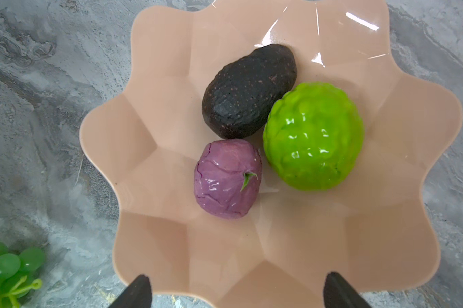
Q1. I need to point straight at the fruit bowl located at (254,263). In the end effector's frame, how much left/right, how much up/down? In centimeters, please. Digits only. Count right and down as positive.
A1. [+1.6, +5.5]

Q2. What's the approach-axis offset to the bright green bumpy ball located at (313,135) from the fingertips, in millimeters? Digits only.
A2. 70

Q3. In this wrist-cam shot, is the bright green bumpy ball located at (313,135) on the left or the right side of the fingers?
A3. right

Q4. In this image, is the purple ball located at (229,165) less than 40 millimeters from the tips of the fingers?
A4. No

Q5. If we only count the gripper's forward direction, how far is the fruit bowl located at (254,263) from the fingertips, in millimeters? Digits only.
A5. 56

